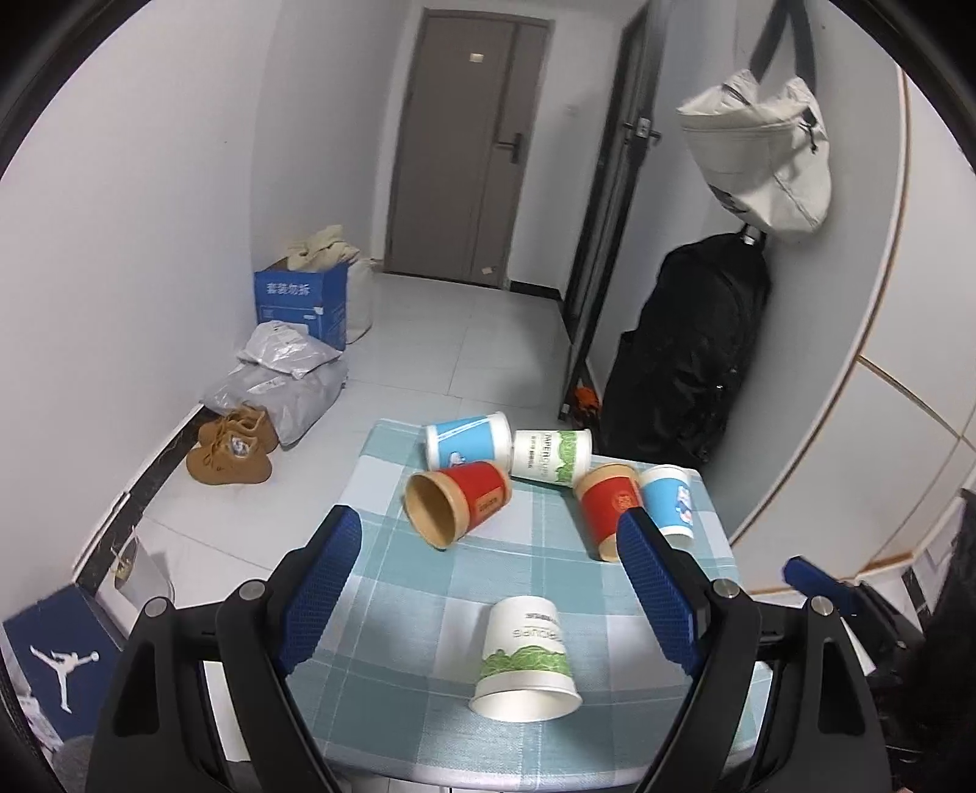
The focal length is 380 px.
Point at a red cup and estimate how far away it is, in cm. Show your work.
Location: (435, 518)
Opposite edges: (412, 524), (494, 464)
Span in pixels = √((494 - 412)² + (524 - 464)²) = 102 px
True span ≈ 9.8 cm
Depth = focal length · true span / span in pixels = 380 · 9.8 / 102 = 36.5 cm
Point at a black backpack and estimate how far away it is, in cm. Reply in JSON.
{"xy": [679, 370], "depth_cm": 51.9}
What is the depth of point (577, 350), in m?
1.160
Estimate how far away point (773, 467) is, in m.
0.431
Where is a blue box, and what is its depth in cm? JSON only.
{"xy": [299, 298], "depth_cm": 111.0}
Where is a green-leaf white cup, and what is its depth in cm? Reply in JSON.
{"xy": [526, 678], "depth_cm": 18.1}
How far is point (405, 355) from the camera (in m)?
1.508
